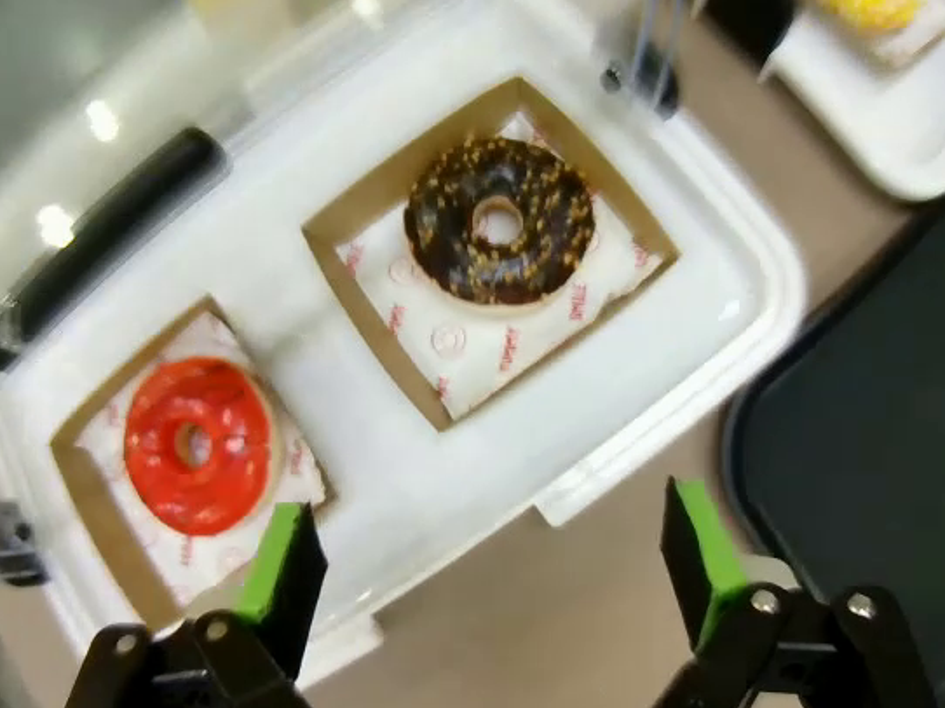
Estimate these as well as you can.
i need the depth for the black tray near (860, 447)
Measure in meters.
around 0.281 m
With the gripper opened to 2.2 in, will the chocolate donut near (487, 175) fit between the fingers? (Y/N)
N
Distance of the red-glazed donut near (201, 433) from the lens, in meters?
around 0.310 m
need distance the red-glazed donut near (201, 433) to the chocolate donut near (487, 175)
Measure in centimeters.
around 19.6 cm
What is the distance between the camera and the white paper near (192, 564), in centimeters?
around 32.2 cm
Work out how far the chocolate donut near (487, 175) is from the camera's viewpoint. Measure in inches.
around 11.9 in
